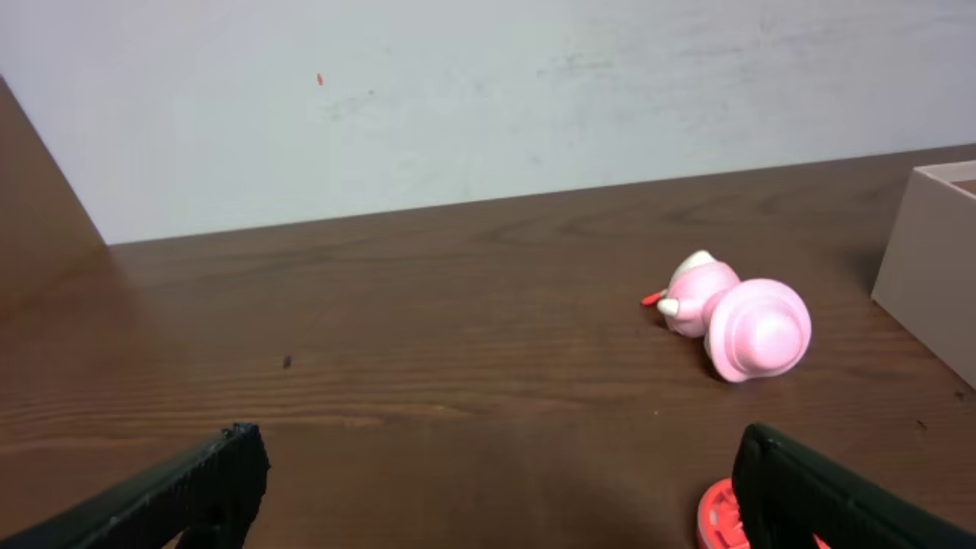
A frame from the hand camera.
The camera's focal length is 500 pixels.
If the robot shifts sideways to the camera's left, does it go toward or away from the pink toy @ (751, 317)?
away from
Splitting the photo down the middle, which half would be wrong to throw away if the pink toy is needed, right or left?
right
